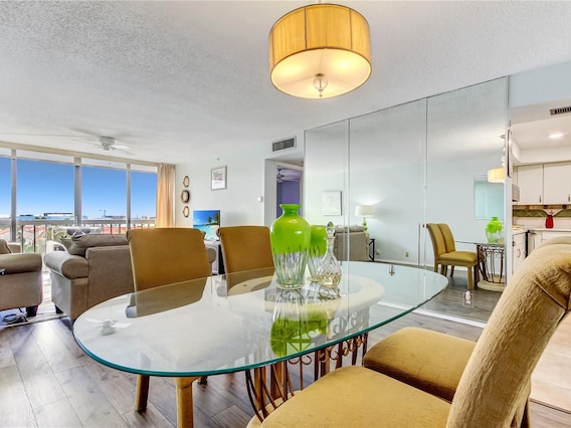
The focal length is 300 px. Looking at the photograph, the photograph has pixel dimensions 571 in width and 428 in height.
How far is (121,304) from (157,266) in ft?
1.42

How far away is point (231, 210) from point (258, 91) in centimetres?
316

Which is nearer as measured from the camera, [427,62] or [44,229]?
[427,62]

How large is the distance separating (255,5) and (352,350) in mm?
2043

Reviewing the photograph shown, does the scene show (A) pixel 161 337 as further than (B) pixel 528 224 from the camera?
No

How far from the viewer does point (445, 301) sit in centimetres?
335

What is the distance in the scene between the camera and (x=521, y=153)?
16.4 feet

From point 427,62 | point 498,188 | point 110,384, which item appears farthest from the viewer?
point 498,188

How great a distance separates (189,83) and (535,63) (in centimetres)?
307

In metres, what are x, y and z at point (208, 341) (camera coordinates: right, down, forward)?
(-0.27, 0.45, 1.06)

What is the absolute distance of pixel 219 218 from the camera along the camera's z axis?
20.0ft

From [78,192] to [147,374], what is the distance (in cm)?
678

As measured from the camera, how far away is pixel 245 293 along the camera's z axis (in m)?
1.60

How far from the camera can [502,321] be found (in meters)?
0.53

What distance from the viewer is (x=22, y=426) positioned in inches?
58.4

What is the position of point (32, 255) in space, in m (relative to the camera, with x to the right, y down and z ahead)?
(-2.45, 0.41, 2.99)

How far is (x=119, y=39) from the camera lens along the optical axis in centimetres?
222

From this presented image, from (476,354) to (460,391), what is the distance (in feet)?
0.28

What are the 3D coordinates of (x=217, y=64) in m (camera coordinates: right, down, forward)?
(-0.58, -1.27, 2.58)

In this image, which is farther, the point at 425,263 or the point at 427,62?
the point at 425,263

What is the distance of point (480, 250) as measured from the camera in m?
3.13

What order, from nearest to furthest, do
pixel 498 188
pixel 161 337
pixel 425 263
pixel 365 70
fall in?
pixel 161 337, pixel 365 70, pixel 498 188, pixel 425 263

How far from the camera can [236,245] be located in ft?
7.23
